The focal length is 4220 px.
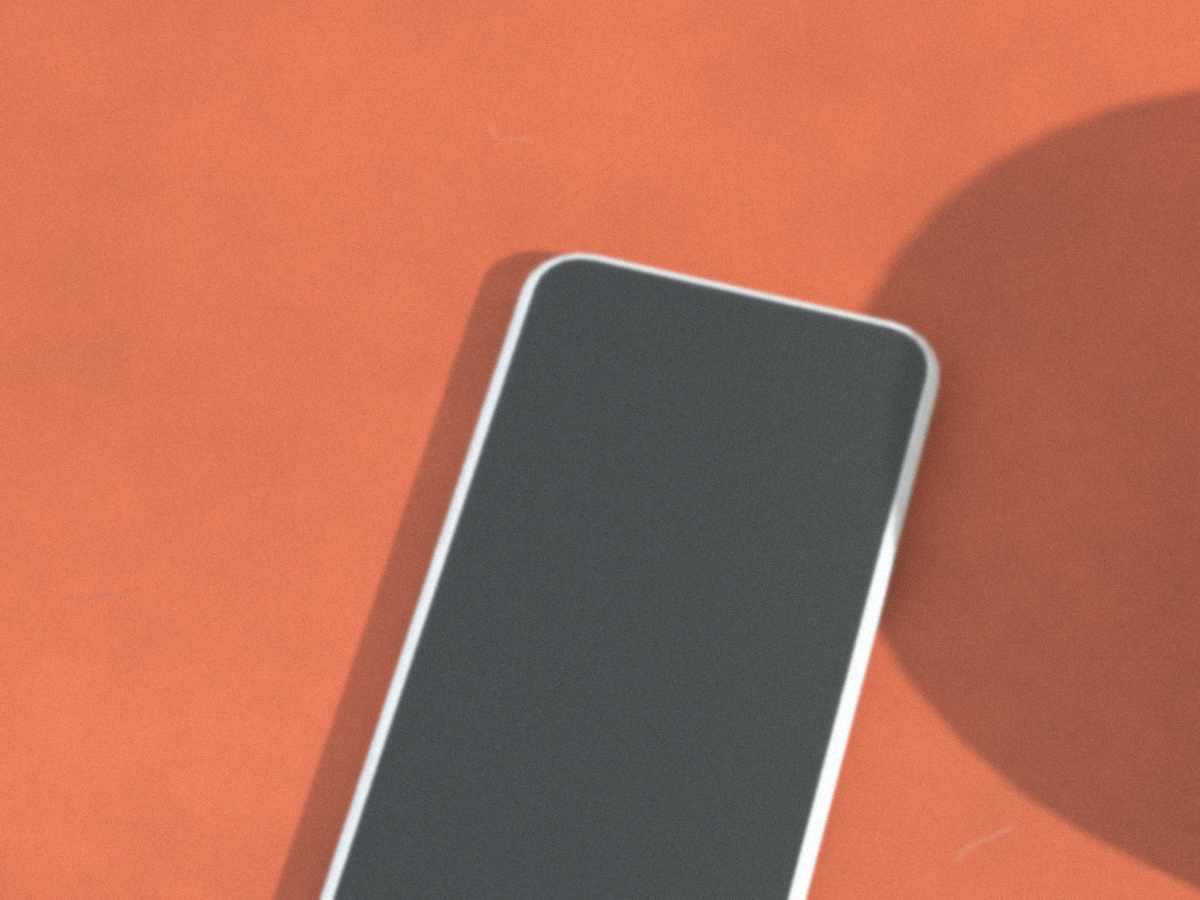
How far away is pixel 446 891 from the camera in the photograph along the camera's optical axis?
0.661 metres

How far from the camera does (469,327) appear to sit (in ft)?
2.391

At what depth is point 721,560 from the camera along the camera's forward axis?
0.695 meters

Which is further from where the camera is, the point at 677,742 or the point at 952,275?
the point at 952,275

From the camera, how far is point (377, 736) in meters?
0.677

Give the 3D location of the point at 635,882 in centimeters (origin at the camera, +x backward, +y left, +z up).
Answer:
(-66.3, -0.6, -6.8)

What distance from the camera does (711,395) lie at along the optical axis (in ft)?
2.338

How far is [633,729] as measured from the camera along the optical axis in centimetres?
67.8

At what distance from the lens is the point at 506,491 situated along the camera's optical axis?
2.301 ft

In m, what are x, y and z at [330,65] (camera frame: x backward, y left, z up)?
(-0.759, 0.049, 0.069)

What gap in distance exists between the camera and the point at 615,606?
69.0 centimetres

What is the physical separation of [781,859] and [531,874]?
1.56 inches

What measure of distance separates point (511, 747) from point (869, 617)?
0.209ft

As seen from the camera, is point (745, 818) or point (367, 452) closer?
point (745, 818)

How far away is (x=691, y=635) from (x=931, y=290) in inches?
3.41

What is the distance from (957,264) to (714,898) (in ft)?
0.445

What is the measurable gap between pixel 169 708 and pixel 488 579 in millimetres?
56

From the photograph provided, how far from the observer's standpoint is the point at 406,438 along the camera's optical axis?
2.350 feet

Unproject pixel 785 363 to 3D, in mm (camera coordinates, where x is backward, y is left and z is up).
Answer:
(-716, -32, 15)

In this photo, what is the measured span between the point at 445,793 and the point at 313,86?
150 mm
